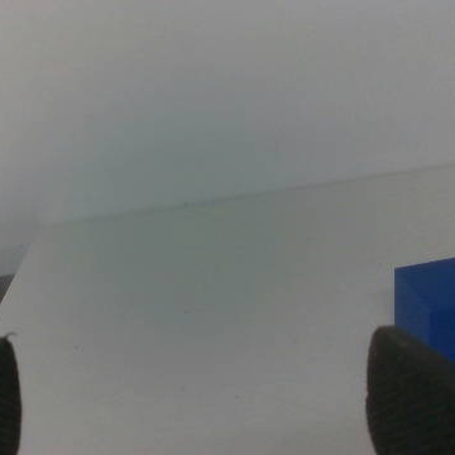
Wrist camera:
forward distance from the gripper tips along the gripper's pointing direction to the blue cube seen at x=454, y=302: 0.193 m.
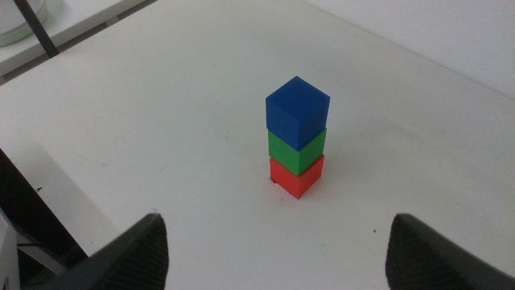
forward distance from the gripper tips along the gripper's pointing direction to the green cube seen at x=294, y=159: 0.292 m.
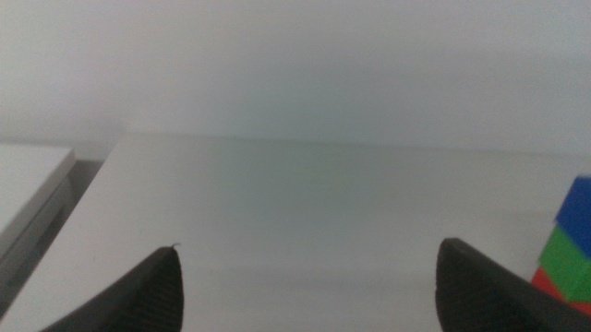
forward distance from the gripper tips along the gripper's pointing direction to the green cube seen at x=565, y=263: 0.188 m.
